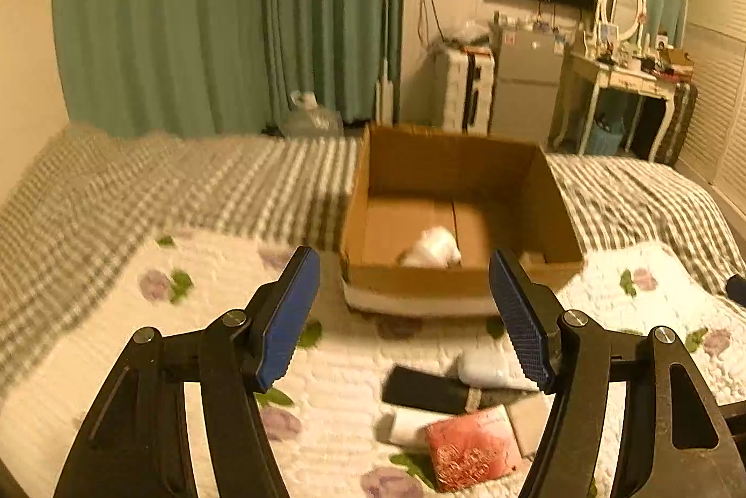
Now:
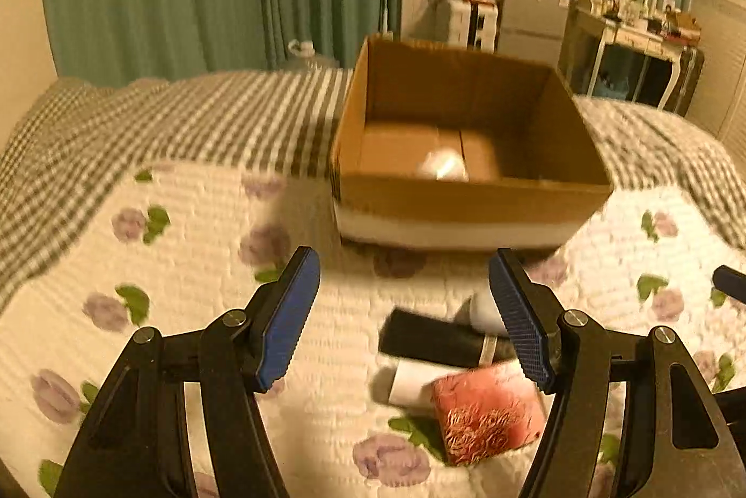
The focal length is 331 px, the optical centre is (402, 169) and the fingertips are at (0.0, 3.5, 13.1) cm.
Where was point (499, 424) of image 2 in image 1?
[480, 459]
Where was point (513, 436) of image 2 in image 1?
[493, 468]
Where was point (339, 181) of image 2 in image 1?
[348, 268]
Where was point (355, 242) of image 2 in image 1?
[360, 310]
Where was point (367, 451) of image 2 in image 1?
[372, 480]
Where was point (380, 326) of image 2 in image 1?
[382, 380]
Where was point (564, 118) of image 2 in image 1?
[545, 196]
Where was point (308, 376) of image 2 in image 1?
[322, 420]
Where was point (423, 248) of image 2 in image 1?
[419, 315]
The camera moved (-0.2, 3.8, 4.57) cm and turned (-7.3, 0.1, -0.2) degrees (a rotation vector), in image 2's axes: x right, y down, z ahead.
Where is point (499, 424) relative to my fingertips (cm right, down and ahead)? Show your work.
Match in image 1: (480, 459)
Lens distortion: too large to triangulate
Depth: about 16.0 cm
Right of the camera: about 6.3 cm
Down from the camera: about 16.6 cm
From the fingertips = (right, down, depth) - fingertips = (6.3, 16.6, 16.0) - (0.0, 3.5, 13.1) = (6.3, 13.1, 2.9) cm
Between the fingers? no
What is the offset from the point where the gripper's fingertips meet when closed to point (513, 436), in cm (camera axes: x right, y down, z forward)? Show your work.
Match in image 1: (493, 468)
Lens distortion: too large to triangulate
Depth: about 15.3 cm
Right of the camera: about 7.3 cm
Down from the camera: about 17.4 cm
From the fingertips = (right, down, depth) - fingertips = (7.3, 17.4, 15.3) - (0.0, 3.5, 13.1) = (7.3, 13.9, 2.2) cm
Between the fingers? no
